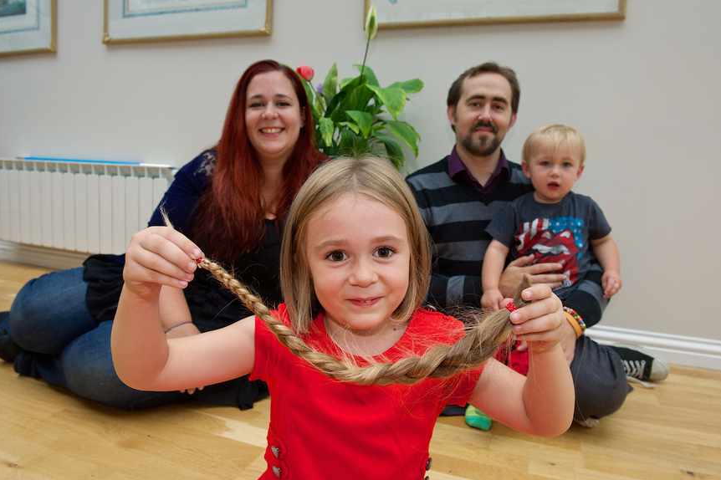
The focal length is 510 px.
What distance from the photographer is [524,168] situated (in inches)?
64.8

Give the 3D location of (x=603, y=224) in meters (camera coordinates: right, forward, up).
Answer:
(0.75, 1.58, 0.05)

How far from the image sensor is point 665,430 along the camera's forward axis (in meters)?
1.50

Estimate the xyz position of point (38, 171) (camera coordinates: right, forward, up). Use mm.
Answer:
(-1866, 2962, 395)

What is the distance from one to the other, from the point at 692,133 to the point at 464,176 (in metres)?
0.94

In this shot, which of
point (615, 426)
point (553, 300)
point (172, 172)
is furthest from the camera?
point (172, 172)

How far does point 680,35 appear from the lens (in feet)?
6.16

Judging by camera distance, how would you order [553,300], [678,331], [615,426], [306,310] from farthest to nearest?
[678,331]
[615,426]
[306,310]
[553,300]

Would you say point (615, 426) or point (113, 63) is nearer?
point (615, 426)

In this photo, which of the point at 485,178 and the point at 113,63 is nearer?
the point at 485,178

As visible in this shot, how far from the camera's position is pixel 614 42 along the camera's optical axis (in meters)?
1.94

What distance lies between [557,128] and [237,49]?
1679 mm

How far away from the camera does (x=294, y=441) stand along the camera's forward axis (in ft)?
2.40

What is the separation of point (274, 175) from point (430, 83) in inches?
37.6

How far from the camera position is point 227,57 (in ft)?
8.41

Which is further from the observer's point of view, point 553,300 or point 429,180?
point 429,180

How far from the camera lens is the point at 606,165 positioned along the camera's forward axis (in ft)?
6.57

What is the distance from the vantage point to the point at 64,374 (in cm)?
155

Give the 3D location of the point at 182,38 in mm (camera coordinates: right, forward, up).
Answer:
(-914, 2626, 1038)

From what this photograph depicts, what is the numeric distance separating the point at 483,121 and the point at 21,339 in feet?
5.31

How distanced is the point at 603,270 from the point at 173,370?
137 centimetres

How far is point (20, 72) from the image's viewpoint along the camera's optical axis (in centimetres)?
313

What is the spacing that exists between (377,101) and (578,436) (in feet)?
4.45
